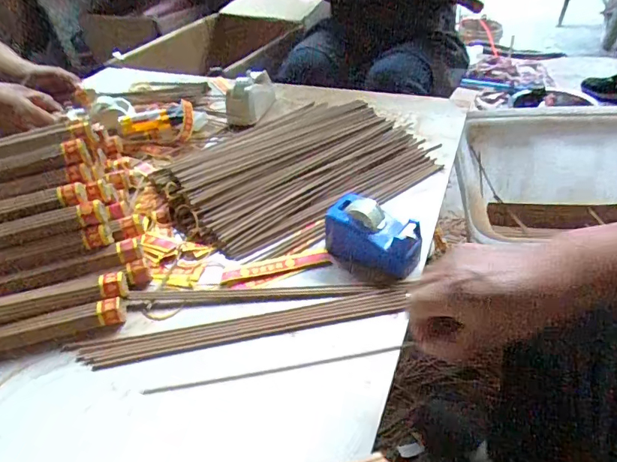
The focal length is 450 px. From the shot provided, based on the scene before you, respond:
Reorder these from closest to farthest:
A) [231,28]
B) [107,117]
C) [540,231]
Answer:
[107,117]
[540,231]
[231,28]

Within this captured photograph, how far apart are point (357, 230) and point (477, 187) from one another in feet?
1.472

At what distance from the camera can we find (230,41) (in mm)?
1410

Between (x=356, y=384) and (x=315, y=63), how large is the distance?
0.885 metres

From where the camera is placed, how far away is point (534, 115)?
0.970m

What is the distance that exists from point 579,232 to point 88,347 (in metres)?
0.431

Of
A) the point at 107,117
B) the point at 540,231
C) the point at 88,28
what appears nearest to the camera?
the point at 107,117

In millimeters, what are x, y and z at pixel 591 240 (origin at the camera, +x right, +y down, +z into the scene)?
(196, 7, 313)

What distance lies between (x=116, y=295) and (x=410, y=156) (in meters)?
0.415

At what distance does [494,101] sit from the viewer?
1.638 meters

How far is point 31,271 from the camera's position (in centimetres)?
46.3

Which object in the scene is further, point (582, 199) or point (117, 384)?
point (582, 199)

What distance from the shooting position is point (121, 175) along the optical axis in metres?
0.571

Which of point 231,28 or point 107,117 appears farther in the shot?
point 231,28

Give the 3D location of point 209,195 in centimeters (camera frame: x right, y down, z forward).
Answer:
(-12.4, -4.5, 56.5)

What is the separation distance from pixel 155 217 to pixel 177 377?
9.50 inches

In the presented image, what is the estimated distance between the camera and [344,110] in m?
0.696

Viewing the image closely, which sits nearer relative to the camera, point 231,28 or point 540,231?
point 540,231

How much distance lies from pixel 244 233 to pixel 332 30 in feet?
2.303

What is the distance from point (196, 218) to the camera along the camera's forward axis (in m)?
0.541

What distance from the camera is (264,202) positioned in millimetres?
572

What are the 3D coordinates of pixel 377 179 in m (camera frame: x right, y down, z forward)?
(0.092, -0.068, 0.602)

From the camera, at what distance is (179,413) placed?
1.232 ft
